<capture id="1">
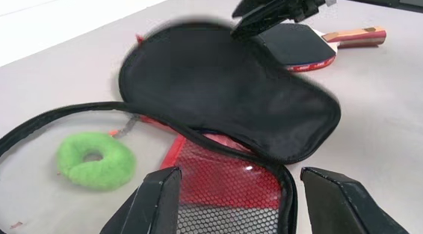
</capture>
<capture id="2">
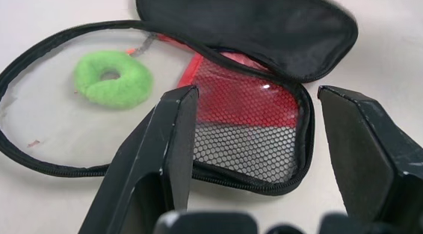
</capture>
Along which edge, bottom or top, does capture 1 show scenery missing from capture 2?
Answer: top
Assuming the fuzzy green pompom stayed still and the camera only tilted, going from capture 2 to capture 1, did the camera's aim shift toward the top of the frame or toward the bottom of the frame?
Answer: toward the top of the frame
